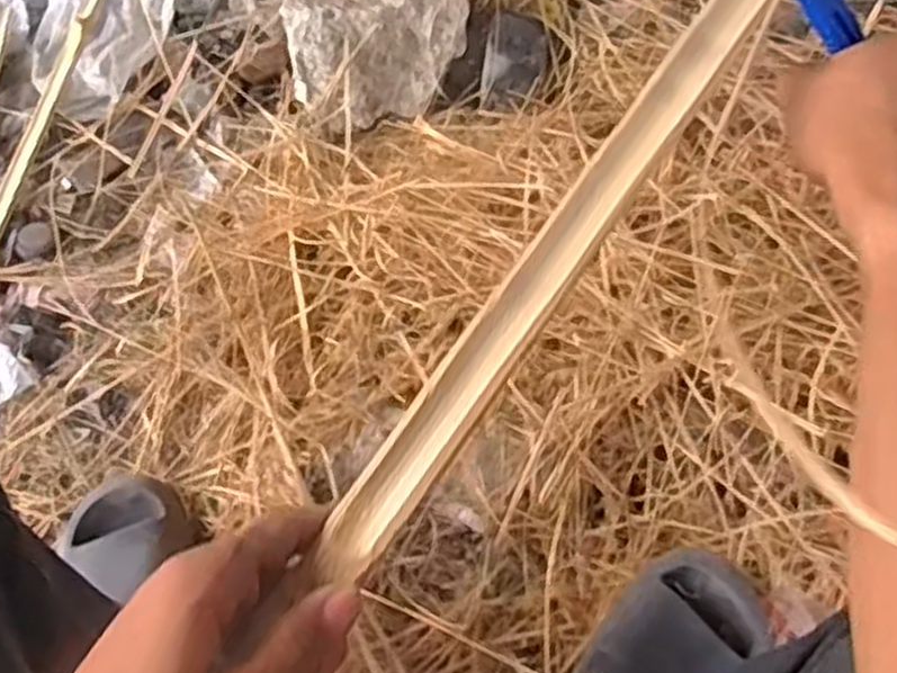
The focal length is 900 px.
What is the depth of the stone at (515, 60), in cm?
107.0
